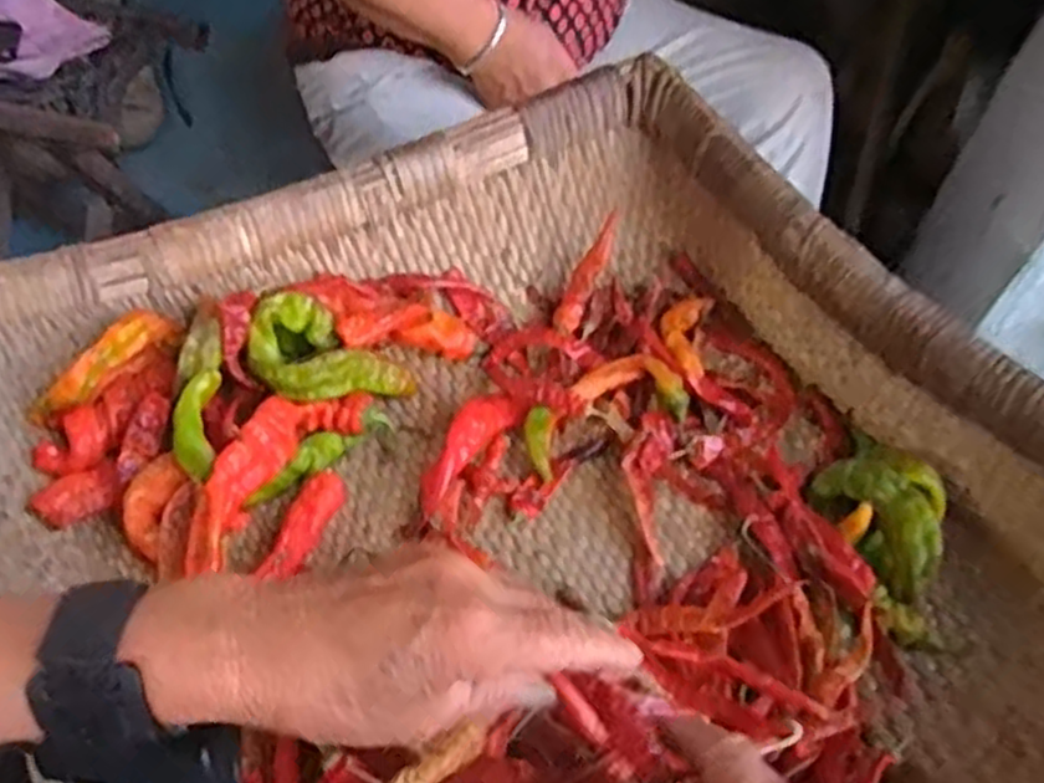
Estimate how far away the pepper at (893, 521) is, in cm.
56.8
